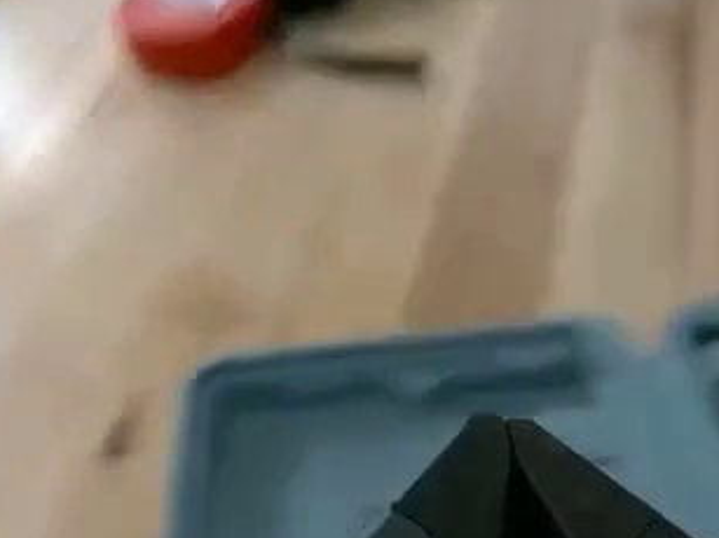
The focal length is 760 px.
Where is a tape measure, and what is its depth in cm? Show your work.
Location: (200, 8)
Edges: (121, 5), (264, 29)
Size in pixels = √((264 - 121)² + (29 - 5)²) = 145 px
Real size ≈ 6.1 cm
Depth = focal length × real size / size in pixels = 760 × 6.1 / 145 = 32.0 cm
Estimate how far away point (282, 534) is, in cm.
20.4
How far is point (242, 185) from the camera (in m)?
0.284
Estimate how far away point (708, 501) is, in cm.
19.1
